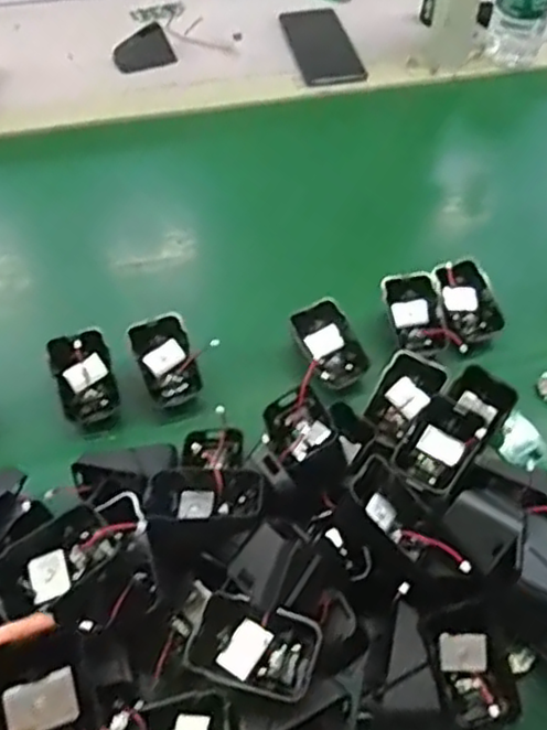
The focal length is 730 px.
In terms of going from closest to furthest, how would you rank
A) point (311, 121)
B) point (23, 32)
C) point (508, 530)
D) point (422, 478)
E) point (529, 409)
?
1. point (508, 530)
2. point (422, 478)
3. point (529, 409)
4. point (311, 121)
5. point (23, 32)

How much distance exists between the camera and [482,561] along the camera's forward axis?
428 millimetres

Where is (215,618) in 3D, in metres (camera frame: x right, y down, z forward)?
(-0.032, 0.143, 0.421)

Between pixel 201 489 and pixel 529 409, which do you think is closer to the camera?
pixel 201 489

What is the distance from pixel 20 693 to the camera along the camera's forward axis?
31.8 cm

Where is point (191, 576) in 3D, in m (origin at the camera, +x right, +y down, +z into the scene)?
(-0.050, 0.128, 0.455)

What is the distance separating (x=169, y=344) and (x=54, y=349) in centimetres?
8.6

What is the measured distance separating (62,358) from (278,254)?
11.20 inches

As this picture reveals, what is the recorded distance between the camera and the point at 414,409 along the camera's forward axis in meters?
0.510

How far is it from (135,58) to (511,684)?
745 millimetres

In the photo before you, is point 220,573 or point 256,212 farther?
point 256,212

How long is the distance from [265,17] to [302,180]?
312mm

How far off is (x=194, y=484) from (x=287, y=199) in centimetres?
39.3

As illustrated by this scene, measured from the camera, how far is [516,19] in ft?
2.547

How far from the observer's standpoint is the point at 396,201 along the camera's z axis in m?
0.734

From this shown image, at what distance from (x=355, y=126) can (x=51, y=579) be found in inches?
20.63

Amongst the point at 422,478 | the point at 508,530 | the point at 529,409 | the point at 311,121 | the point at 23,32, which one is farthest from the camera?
the point at 23,32

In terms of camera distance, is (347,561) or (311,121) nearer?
(347,561)

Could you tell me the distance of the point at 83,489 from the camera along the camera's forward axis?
0.502 metres

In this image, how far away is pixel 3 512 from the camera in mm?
468

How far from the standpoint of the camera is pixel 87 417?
55.6 centimetres

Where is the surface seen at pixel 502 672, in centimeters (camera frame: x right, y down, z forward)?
(13.7, 18.3, 43.7)

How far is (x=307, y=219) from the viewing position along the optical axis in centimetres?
75.6
